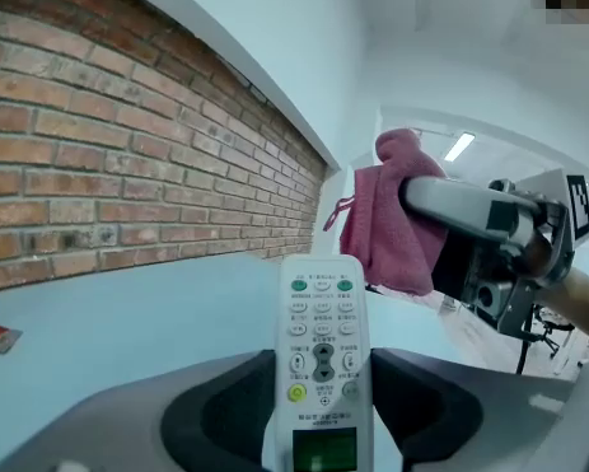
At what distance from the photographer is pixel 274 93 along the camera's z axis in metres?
0.68

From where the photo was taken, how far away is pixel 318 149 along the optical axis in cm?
121.8

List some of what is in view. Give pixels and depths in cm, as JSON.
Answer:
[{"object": "white remote", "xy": [321, 374], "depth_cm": 7.3}]

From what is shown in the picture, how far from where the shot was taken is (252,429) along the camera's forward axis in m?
0.06

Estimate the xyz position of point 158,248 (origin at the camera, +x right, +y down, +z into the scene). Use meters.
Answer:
(-0.405, 0.029, 0.519)

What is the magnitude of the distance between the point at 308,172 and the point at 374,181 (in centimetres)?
127.2

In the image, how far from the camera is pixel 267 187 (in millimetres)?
952

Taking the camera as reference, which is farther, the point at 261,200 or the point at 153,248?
the point at 261,200

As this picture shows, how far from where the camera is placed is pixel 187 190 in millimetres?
577

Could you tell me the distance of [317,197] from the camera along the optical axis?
1566mm

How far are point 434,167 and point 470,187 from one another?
0.03 meters

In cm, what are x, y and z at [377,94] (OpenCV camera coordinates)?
(69.4, -129.3, 144.1)

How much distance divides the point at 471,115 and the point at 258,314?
220.3cm

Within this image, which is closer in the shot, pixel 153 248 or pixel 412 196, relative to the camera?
pixel 412 196

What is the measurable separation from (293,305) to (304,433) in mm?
61

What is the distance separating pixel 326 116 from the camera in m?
1.05

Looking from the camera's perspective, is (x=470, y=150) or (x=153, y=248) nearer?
(x=153, y=248)

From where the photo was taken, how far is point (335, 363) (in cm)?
7.6
